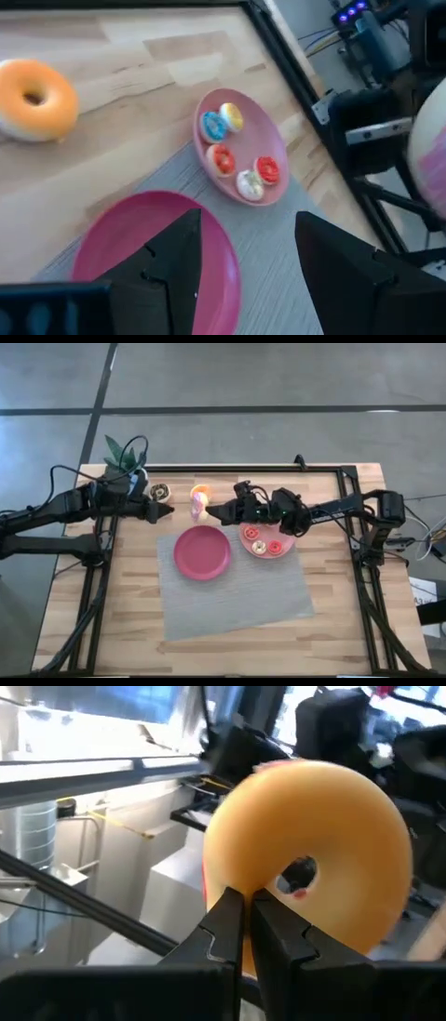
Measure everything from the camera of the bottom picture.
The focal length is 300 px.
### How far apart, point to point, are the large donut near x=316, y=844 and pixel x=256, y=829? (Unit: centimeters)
about 2.2 cm

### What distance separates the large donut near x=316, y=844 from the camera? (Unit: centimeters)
about 10.2 cm

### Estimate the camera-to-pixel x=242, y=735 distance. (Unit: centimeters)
about 27.7 cm

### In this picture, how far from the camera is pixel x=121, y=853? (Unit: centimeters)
about 393.5 cm

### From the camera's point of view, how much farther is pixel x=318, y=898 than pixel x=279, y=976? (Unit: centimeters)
about 4.1 cm

